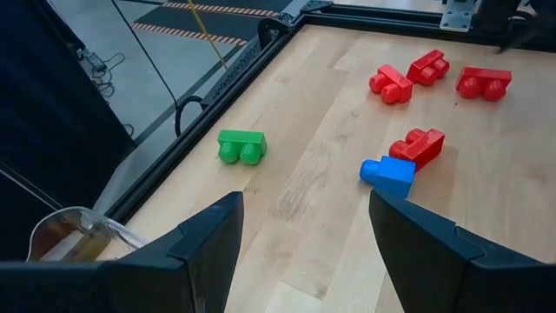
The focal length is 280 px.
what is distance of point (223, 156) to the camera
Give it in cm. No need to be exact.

39

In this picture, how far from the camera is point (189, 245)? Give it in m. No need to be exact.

0.07

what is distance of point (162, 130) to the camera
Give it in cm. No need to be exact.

178

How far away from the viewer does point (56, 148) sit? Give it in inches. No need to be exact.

48

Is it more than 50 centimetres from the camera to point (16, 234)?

Yes.

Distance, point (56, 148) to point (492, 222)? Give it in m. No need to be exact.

1.53

